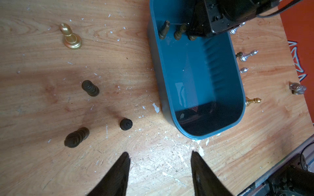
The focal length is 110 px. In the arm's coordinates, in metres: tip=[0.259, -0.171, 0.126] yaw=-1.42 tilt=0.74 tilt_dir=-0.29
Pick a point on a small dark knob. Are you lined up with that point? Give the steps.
Small dark knob: at (239, 54)
Spot straight below the gripper: (136, 136)
Gap right in the picture ≈ 0.263 m
Gap up in the picture ≈ 0.185 m
Picture right, in the arm's axes = (cos(yaw), sin(yaw)) = (cos(-1.42), sin(-1.42)) = (0.150, -0.989)
Picture up, in the arm's axes = (-sin(yaw), cos(yaw)) = (0.989, 0.150)
Move = gap right × picture right + gap up × picture up = 0.263 × (0.150, -0.989) + 0.185 × (0.989, 0.150) = (0.222, -0.232) m
Goal = tip + move = (0.259, -0.171) + (0.222, -0.232) = (0.481, -0.403) m
Length of the move = √(0.222² + (-0.232)²) = 0.321 m
Lined up (within 0.02 m)? 0.321 ≥ 0.02, so no
